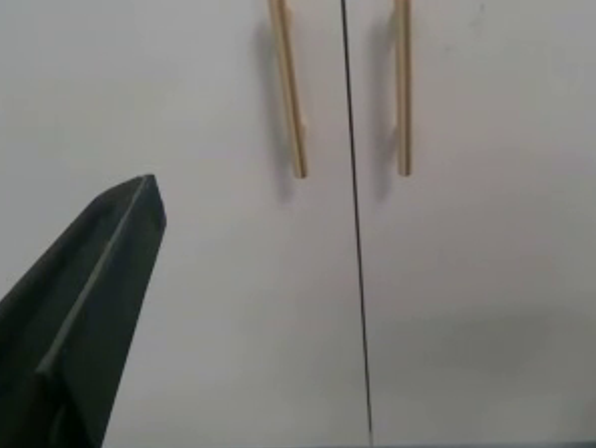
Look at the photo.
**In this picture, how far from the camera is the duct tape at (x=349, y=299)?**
No duct tape in view, so I can't say.

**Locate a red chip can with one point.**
The camera can't see the red chip can from here.

**Depth estimate for the surface at (x=105, y=133), please.**
0.467 m

**How far does the camera sit from the surface at (x=442, y=21)?**
0.393 m

**Can the camera see the cabinet doors right now?**
yes

